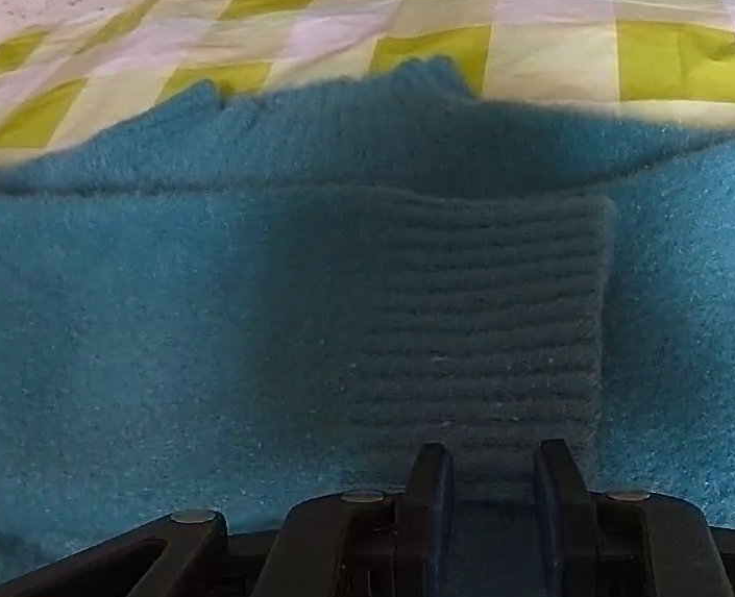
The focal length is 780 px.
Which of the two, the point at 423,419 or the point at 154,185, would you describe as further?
the point at 154,185

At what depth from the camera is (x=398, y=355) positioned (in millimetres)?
196

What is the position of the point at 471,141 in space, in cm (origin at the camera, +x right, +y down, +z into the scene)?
(3.5, -5.4, 26.0)

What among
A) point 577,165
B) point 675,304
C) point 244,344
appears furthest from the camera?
point 577,165

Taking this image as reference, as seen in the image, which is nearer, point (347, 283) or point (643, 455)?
point (643, 455)

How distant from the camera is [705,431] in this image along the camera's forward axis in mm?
167

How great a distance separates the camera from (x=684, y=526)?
8.3 cm

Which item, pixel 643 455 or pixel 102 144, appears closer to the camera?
pixel 643 455

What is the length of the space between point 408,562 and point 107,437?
0.455ft

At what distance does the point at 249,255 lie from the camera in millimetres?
235

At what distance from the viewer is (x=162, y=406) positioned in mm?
208

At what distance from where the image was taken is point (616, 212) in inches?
8.44

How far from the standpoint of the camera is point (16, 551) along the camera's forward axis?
0.20 metres

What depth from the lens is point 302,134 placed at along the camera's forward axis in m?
0.29

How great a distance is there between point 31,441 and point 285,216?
103mm

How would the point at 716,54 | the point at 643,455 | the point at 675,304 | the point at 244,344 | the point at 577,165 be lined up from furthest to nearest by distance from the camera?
the point at 716,54 → the point at 577,165 → the point at 244,344 → the point at 675,304 → the point at 643,455

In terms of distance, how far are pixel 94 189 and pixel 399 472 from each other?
7.46 inches

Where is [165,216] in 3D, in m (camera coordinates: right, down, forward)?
(-0.069, -0.027, 0.258)

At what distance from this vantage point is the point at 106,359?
22.4 cm

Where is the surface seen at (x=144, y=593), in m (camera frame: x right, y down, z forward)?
(-0.024, 0.030, 0.074)

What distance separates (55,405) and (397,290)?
0.11 meters

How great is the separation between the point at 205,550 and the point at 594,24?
302 mm

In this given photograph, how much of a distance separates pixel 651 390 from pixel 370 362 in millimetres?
70
